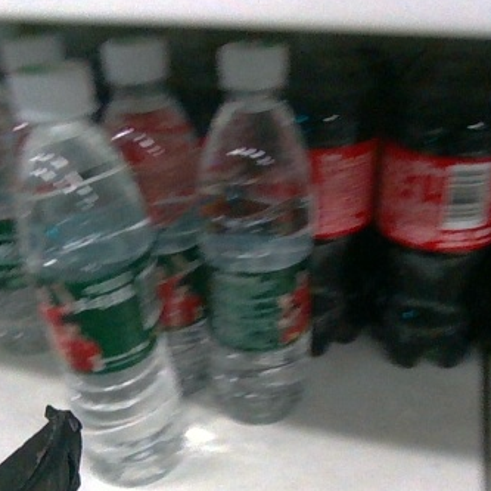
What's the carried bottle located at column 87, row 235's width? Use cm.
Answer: 5.3cm, roughly.
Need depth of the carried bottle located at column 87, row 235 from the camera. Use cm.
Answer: It's roughly 25.4cm from the lens.
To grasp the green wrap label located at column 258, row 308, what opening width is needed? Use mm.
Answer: Something like 57mm.
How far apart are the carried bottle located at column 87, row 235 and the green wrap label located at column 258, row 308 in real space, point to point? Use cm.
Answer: The distance is about 10.6cm.
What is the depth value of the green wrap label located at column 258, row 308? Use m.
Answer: Depth: 0.323m.
